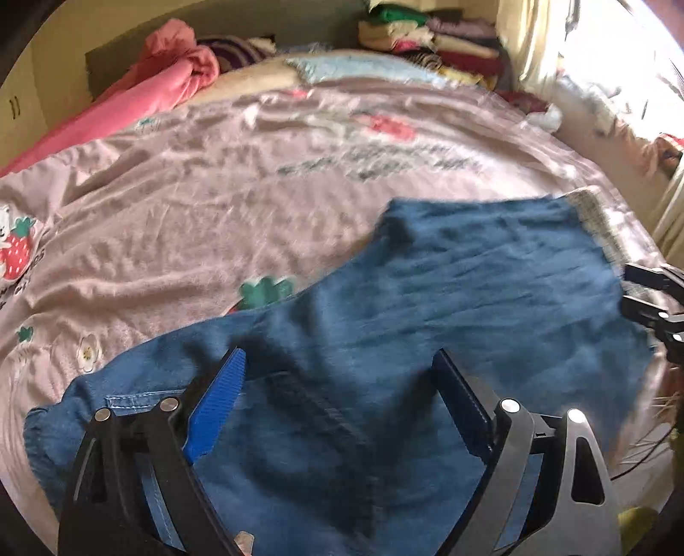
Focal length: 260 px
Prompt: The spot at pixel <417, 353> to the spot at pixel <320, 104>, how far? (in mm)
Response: 369mm

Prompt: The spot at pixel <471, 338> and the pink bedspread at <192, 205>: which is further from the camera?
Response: the pink bedspread at <192, 205>

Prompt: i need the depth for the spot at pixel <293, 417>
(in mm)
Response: 100mm

